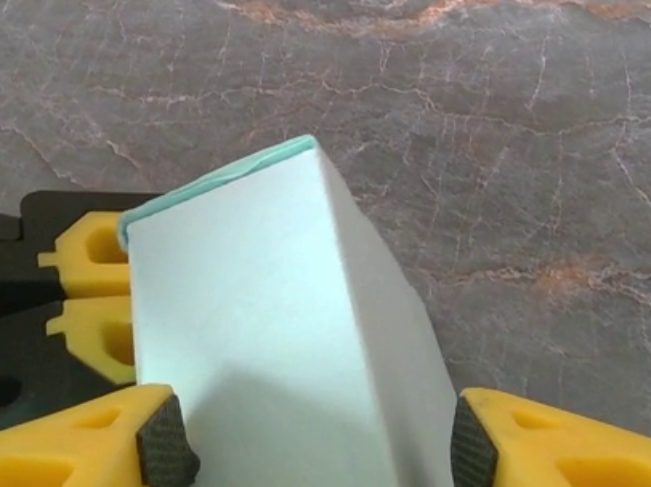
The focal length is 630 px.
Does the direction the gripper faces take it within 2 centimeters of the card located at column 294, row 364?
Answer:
Yes.
